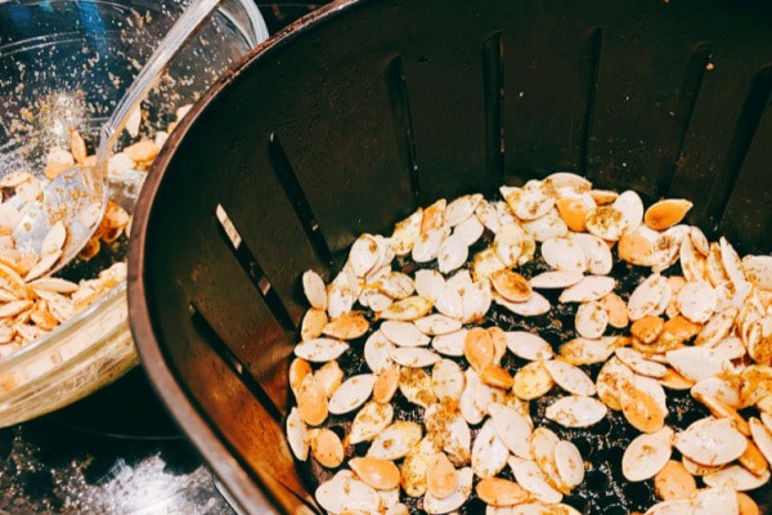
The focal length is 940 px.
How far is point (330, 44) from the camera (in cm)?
27.2
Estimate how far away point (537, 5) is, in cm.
28.6
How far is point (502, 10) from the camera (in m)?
0.286
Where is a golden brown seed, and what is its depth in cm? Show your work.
Pixel: (501, 492)
Endpoints: (476, 488), (529, 496)
Span in the image = sqrt((529 - 476)**2 + (496 - 488)**2) = 54 px
Physical span ~ 1.5 cm
Distance = focal length * physical span / span in the image = 940 * 1.5 / 54 = 26.1 cm
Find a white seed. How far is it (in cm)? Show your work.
Pixel: (710, 442)
Endpoints: (673, 440), (746, 442)
Span in the image = sqrt((746 - 673)**2 + (442 - 440)**2) = 73 px
Physical span ~ 2.0 cm
Distance = focal length * physical span / span in the image = 940 * 2.0 / 73 = 25.8 cm
